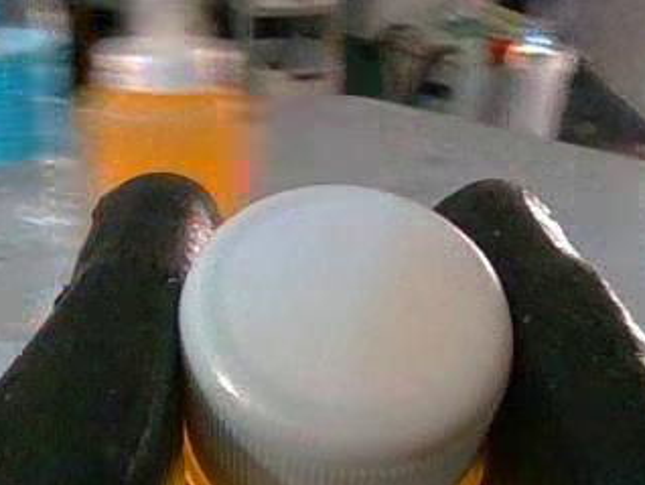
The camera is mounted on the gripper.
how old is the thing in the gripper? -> Can't tell its age from a photo.
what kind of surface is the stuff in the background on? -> It looks like a plain grey tabletop or similar flat surface.
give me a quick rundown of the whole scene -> Two black gripper fingers are on either side of a round white ridged cap, with a bit of orange showing below it. Behind, there's a blurry container of orange liquid with a blue one at the left edge. Further back is some blurry clutter, including a whitish object with a spot of red near its top.
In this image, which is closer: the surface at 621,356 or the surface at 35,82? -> The surface at 621,356.
